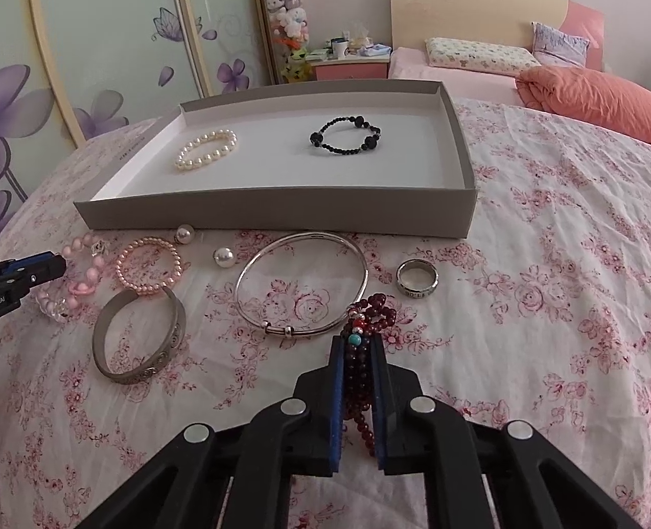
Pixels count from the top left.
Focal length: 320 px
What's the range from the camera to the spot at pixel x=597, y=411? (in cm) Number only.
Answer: 8.9
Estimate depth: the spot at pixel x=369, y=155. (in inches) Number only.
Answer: 9.4
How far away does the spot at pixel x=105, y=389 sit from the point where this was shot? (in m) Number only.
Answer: 0.136
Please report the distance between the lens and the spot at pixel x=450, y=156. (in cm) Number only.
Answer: 21.2
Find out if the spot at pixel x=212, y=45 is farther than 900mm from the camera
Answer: yes
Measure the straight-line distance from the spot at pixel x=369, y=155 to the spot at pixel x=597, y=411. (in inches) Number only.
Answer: 9.1
